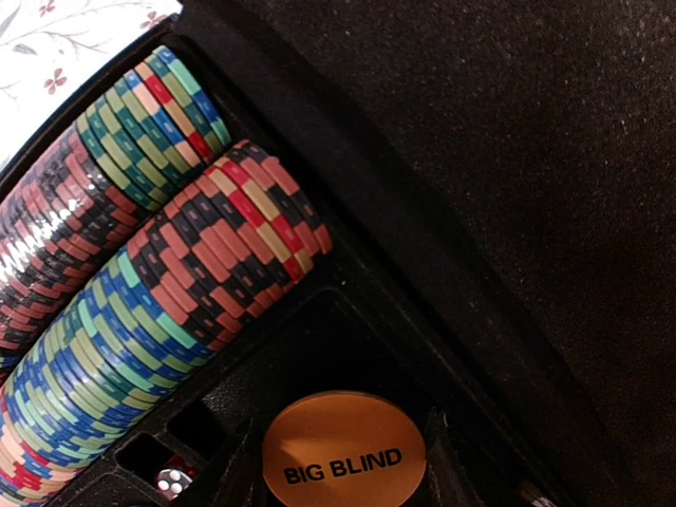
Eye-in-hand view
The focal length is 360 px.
Prompt: Depth to the red die at (170, 483), please.
Options: 0.092m | 0.183m
Response: 0.092m

Prompt: How far away does the chip rows at (158, 296) sit from the point where this was shot?
Options: 0.074m | 0.049m
Response: 0.074m

Prompt: What's the distance between the red die at (170, 483) and pixel (216, 92)?
Options: 0.055m | 0.120m
Response: 0.120m

Prompt: Tell me the distance from the camera to pixel (212, 359).
Options: 0.043m | 0.094m
Response: 0.094m

